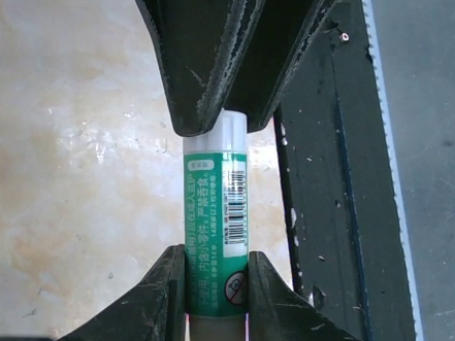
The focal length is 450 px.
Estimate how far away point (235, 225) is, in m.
0.127
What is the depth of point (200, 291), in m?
0.128
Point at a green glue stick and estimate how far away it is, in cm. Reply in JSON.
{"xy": [216, 150], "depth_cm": 12.5}
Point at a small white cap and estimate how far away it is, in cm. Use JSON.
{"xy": [216, 331], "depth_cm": 12.9}
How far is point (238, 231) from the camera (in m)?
0.128
